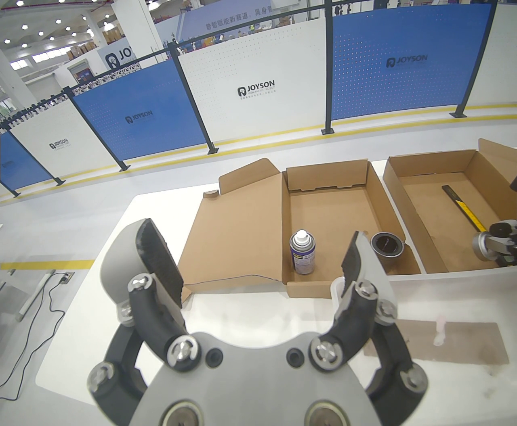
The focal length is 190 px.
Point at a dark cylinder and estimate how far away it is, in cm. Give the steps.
Pixel: (387, 246)
Opposite edges: (379, 232), (396, 259)
Apparent span = sqrt((396 - 379)**2 + (259 - 232)**2) = 32 px
Physical span ~ 5.2 cm
Depth = focal length * physical span / apparent span = 190 * 5.2 / 32 = 30.9 cm
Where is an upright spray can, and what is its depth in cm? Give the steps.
Pixel: (303, 254)
Opposite edges: (291, 254), (314, 249)
Apparent span = sqrt((314 - 291)**2 + (254 - 249)**2) = 24 px
Physical span ~ 3.9 cm
Depth = focal length * physical span / apparent span = 190 * 3.9 / 24 = 30.9 cm
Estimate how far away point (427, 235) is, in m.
0.322
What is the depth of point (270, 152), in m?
2.180
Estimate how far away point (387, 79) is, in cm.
185.9
